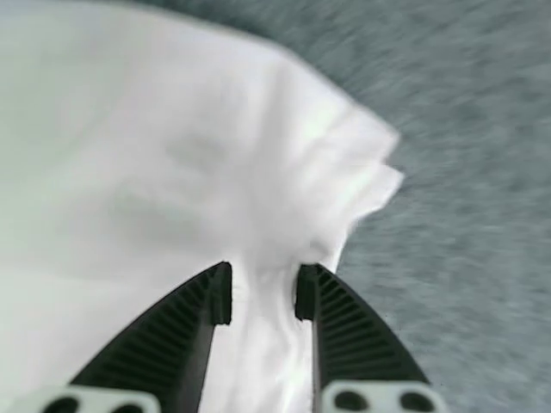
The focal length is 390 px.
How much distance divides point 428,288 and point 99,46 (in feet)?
0.542

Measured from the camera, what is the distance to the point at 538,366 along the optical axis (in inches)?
6.92

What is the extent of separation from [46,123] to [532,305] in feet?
0.696

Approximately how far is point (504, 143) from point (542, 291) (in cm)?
6.8

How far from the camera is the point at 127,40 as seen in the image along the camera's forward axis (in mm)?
136

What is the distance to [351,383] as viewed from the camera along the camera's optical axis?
0.250 feet

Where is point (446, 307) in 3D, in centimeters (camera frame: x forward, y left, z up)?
(17.8, -8.0, -4.8)

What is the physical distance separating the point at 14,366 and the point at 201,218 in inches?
3.63

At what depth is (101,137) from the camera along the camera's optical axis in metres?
0.137

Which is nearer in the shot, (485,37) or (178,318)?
(178,318)

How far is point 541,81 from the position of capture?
171 mm

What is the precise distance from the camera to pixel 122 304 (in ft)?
0.460

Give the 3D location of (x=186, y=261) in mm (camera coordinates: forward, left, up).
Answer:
(142, 30, -22)

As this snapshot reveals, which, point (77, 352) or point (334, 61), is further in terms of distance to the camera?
point (334, 61)

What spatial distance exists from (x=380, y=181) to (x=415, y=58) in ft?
0.183

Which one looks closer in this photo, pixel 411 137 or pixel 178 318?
pixel 178 318

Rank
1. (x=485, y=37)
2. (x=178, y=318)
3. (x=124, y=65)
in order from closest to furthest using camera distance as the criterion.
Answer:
1. (x=178, y=318)
2. (x=124, y=65)
3. (x=485, y=37)

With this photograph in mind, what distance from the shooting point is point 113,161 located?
0.138 m

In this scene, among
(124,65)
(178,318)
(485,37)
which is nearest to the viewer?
(178,318)

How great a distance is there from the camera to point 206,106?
0.140m

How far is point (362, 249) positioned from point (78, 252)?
0.116m

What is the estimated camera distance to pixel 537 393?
177 mm

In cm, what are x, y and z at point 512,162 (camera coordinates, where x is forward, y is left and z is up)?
(17.3, -10.7, 1.8)
